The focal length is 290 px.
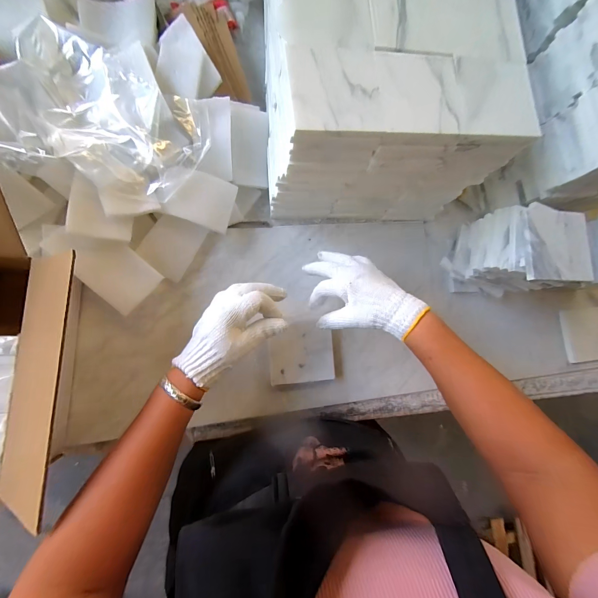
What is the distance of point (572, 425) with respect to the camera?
135.7 centimetres

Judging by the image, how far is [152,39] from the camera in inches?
17.93

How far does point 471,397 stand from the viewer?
31.5 centimetres

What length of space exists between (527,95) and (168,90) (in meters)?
0.483

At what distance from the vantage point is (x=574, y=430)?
136.3cm

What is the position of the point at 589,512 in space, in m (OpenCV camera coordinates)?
(0.235, 0.173, 0.237)

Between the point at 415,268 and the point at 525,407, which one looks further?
the point at 415,268

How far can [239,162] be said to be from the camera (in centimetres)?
46.6

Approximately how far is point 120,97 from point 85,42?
0.382 ft

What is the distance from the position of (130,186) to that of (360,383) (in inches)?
18.04

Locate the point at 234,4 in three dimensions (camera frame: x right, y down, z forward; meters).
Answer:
(-0.114, -0.521, 0.520)

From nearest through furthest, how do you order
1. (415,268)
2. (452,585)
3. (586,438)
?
1. (452,585)
2. (415,268)
3. (586,438)

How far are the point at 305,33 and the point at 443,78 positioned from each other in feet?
0.538

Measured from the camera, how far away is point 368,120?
310 mm

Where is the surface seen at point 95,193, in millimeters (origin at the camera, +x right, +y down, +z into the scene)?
(-277, -143, 400)

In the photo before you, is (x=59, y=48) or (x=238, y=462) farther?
(x=59, y=48)

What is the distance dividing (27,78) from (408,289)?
64.1cm

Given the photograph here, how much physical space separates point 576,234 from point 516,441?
1.034 feet

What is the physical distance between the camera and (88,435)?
42.0 centimetres

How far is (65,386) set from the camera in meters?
0.417

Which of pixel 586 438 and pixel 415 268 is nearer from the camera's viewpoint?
pixel 415 268

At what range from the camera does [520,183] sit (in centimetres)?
48.7

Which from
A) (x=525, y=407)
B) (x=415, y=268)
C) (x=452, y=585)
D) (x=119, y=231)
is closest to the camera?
(x=452, y=585)
